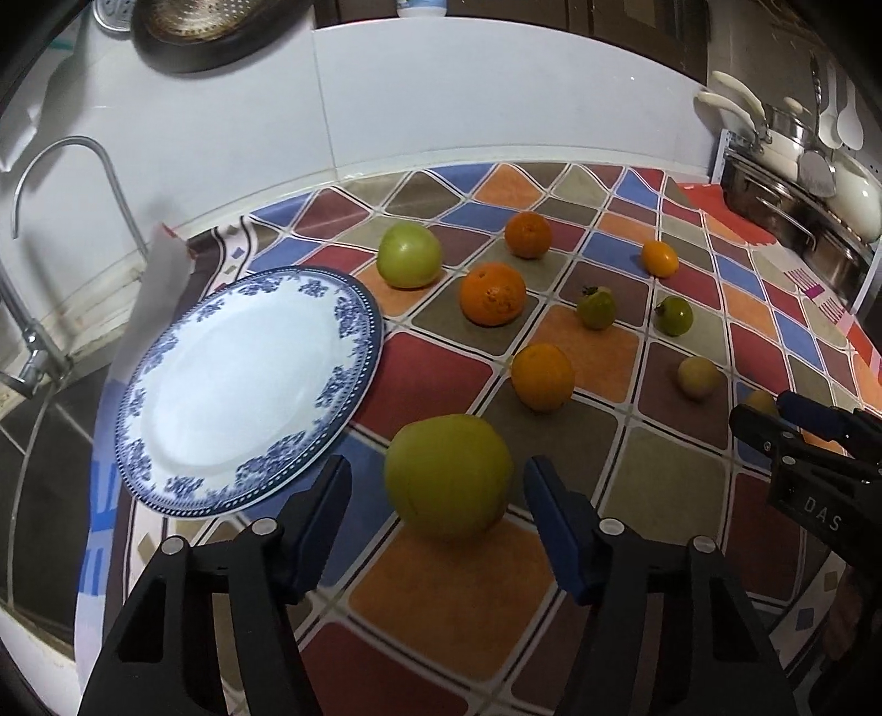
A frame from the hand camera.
### Dragging both straight at the camera, does the green apple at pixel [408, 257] reach it before the large yellow-green fruit at pixel [448, 471]?
A. no B. yes
A. no

### In a selfie-style mirrored version of this photo, is the blue-and-white plate at pixel [243, 391] on the left side?
A. yes B. no
B. no

### Which direction should the green apple be pushed, away from the camera or toward the camera, so it ends up the same distance from the lens as the large yellow-green fruit at pixel [448, 471]?
A. away from the camera B. toward the camera
B. toward the camera

